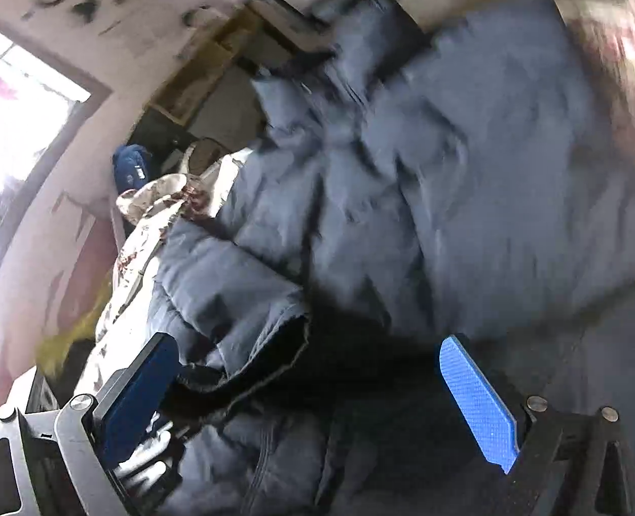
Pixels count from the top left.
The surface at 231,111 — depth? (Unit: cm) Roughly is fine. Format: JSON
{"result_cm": 155}

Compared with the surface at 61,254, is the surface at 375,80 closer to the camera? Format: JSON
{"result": true}

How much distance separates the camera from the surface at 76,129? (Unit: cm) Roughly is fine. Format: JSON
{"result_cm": 92}

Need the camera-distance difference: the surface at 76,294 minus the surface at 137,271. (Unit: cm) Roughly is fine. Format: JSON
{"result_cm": 32}

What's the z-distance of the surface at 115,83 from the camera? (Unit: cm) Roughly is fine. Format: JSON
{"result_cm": 108}

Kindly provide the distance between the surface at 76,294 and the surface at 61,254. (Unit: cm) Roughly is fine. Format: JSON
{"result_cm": 15}

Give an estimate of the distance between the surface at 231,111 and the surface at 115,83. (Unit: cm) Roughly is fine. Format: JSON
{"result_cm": 67}

